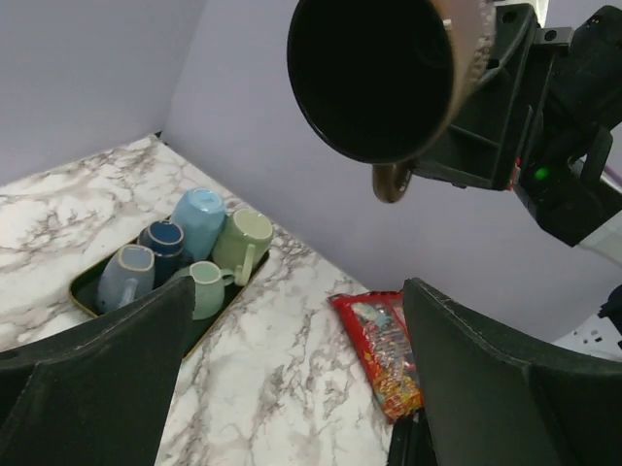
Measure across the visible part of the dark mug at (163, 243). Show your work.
Actual span ~ 8.0 cm
Edge pixels: (155, 222), (174, 272)
Apparent span = sqrt((174 - 155)**2 + (272 - 222)**2) = 53 px
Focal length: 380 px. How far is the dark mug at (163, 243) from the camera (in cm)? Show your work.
Distance from the camera = focal length * actual span / apparent span = 380 * 8.0 / 53 = 57.4 cm
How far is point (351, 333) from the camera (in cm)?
69.7
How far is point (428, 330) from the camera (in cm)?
11.6
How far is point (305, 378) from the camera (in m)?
0.60
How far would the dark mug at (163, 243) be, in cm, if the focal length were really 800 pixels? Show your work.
Distance from the camera = focal length * actual span / apparent span = 800 * 8.0 / 53 = 120.8 cm
